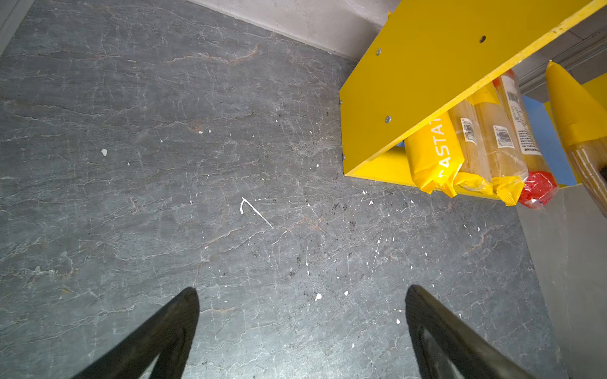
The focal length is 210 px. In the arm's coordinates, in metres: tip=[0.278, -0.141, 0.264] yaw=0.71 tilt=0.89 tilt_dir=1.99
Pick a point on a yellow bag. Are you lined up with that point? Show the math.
Yellow bag: at (435, 155)
Where the gripper would land if lowered straight down: (244, 280)
Error right in the image ≈ 0.205 m
Error up in the image ≈ 0.137 m
Image right, in the arm's axes = (cos(yaw), sin(yaw)) = (cos(0.71), sin(0.71)) = (0.758, 0.652)
Image up, in the arm's axes = (-sin(yaw), cos(yaw)) = (-0.652, 0.758)
Move = error right * image right + error up * image up = 0.205 * (0.758, 0.652) + 0.137 * (-0.652, 0.758) = (0.066, 0.238) m
Target = tip + move = (0.278, -0.141) + (0.066, 0.238) = (0.344, 0.097) m
Length of the move = sqrt(0.066^2 + 0.238^2) = 0.247 m
Lined up (within 0.02 m)? 0.247 >= 0.02, so no
